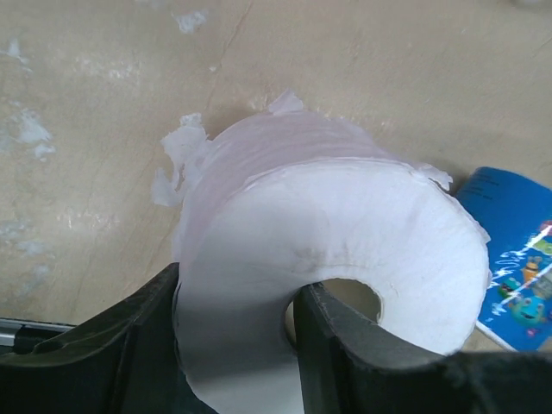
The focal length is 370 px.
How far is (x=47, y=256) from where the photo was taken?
277 millimetres

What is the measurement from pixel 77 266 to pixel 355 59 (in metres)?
0.27

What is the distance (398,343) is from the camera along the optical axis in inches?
2.95

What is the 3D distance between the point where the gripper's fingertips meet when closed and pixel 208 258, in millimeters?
37

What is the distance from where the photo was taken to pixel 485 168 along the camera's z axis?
0.29 meters

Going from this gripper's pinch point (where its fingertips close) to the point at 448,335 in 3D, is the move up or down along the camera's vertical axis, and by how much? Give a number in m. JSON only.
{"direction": "down", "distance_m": 0.023}

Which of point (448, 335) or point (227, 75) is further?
point (227, 75)

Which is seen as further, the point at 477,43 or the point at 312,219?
the point at 477,43

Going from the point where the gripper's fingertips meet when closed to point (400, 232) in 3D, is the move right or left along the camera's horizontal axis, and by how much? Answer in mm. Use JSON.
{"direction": "right", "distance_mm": 53}

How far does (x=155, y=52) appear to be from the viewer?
257 mm

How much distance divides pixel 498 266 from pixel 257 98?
8.00 inches

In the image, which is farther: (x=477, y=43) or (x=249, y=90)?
(x=477, y=43)

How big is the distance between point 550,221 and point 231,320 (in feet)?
0.76

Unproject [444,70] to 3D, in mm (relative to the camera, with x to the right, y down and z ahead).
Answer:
(136, -111, 306)

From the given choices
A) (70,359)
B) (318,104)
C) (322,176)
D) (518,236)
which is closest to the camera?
(70,359)

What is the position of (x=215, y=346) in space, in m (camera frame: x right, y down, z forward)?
(-0.021, 0.047, 0.124)

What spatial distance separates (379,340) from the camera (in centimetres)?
7.6

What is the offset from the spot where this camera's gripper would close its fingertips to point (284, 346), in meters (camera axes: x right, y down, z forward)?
(0.017, 0.023, -0.019)

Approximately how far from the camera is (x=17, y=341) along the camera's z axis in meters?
0.28

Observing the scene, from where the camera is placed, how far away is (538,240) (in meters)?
0.25

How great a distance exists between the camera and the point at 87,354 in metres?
0.06

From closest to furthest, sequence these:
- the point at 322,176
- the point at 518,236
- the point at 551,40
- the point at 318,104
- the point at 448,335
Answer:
the point at 322,176 → the point at 448,335 → the point at 518,236 → the point at 318,104 → the point at 551,40

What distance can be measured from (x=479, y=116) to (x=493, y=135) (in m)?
0.02

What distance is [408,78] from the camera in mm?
301

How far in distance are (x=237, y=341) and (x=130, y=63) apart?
0.21m

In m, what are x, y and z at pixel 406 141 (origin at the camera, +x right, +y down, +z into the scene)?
(0.108, -0.055, 0.315)

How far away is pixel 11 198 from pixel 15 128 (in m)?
0.05
